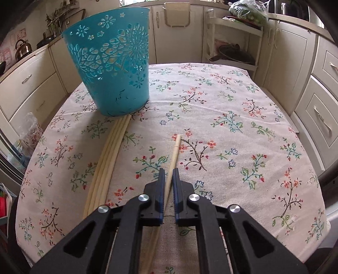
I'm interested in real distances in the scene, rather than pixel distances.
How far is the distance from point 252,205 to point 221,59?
2.606ft

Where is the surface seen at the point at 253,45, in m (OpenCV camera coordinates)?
(0.606, -0.684, 0.584)

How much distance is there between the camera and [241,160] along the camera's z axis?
133 millimetres

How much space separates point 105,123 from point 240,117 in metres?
0.209

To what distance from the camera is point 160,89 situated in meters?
0.237

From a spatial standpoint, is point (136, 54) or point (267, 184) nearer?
point (267, 184)

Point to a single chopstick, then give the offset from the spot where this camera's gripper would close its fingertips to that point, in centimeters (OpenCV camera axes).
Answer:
(175, 151), offset (0.6, -2.4, 1.8)

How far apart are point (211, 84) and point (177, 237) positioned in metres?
0.268

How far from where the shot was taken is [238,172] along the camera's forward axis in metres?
0.124

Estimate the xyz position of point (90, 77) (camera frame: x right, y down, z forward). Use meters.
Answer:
(-0.102, -0.083, 0.132)

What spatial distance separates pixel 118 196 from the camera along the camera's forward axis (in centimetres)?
11.4

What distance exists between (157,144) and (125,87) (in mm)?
90

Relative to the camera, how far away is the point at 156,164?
13.8cm

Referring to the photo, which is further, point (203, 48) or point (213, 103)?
point (203, 48)

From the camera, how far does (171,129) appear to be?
0.556 feet

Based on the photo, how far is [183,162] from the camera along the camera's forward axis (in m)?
0.139

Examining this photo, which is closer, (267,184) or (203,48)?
(267,184)

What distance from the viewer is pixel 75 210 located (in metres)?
0.099
